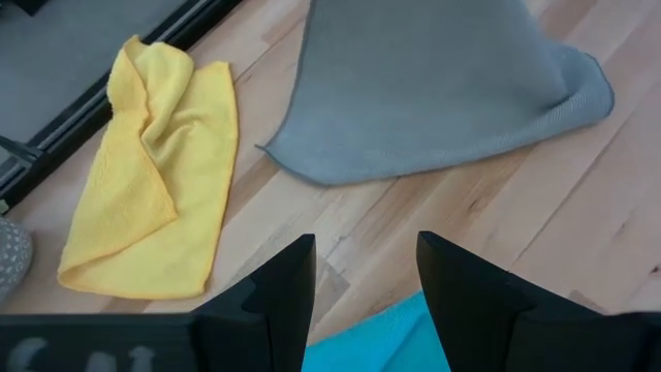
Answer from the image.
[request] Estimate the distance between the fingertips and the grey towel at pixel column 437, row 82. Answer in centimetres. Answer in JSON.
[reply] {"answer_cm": 25.4}
